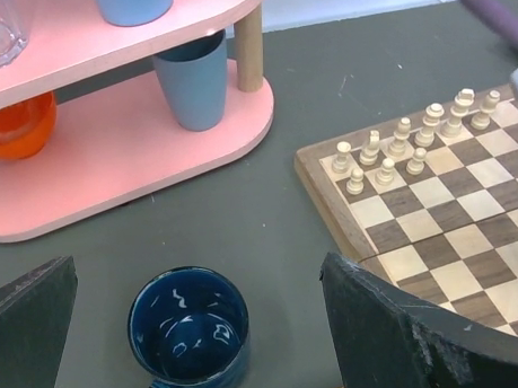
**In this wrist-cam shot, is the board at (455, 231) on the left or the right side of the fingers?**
Right.

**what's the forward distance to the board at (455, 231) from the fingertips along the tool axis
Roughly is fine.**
157 millimeters.

